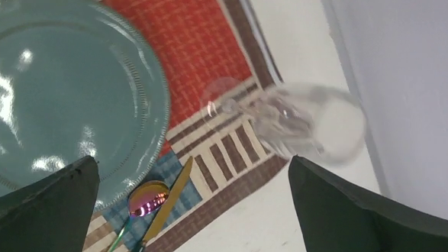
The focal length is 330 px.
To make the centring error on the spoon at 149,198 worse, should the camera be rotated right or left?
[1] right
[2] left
1
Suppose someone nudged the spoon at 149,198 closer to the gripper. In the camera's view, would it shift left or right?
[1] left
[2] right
2
